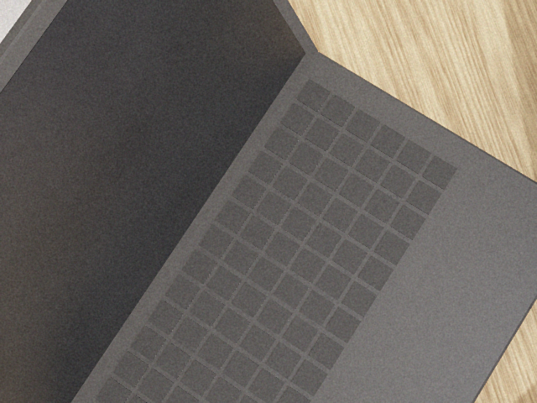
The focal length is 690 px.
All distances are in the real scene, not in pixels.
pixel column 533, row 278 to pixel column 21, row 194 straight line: 30.1 centimeters
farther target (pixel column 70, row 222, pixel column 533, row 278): pixel column 533, row 278
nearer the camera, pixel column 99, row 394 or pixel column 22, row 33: pixel column 22, row 33
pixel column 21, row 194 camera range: 32.5 centimeters
